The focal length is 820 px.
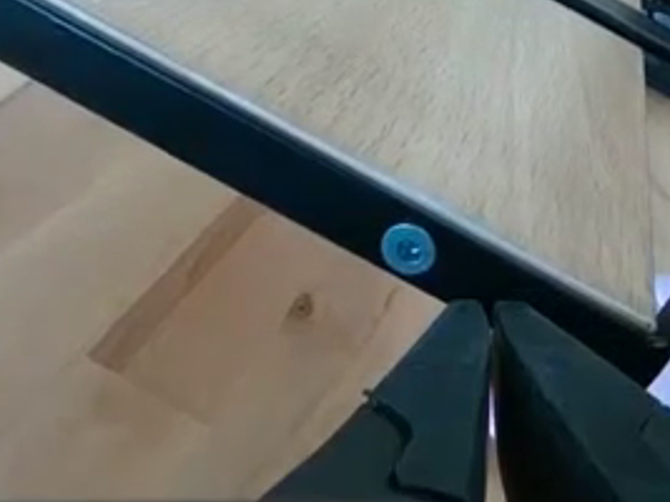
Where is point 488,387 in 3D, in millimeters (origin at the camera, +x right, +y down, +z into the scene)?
(15, 13, 81)

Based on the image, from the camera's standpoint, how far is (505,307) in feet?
0.330

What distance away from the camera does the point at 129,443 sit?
24.2cm

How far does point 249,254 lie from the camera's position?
1.028ft

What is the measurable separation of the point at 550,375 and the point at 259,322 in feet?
0.703

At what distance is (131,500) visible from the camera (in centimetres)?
23.0

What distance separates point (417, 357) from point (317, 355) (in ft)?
0.663

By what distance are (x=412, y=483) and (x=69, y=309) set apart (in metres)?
0.232

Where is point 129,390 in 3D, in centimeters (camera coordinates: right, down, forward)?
(-6.1, 4.2, 25.6)

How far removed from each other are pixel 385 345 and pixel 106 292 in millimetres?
100

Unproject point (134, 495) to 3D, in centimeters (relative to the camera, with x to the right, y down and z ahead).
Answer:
(-5.4, 6.6, 23.1)

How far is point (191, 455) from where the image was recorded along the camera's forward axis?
9.58 inches

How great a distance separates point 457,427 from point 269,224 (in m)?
0.267

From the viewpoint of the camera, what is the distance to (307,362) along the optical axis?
28.2 cm

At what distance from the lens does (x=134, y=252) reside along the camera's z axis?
0.303 meters

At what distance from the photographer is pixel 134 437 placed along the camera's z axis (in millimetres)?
244

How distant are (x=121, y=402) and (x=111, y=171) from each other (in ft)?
0.367

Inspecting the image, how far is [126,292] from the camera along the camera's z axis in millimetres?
287
